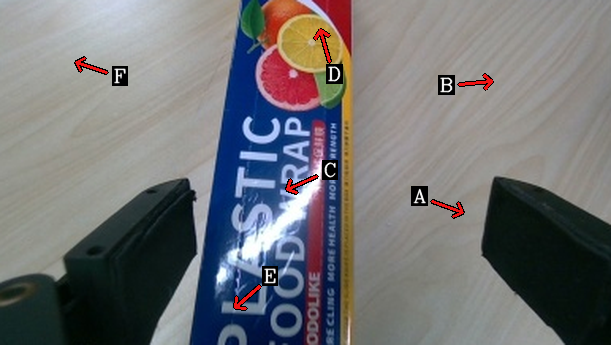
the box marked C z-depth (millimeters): 120
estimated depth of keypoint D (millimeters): 146
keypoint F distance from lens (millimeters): 186
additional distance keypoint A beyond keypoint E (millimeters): 84
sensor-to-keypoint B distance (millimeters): 225
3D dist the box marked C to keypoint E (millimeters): 41
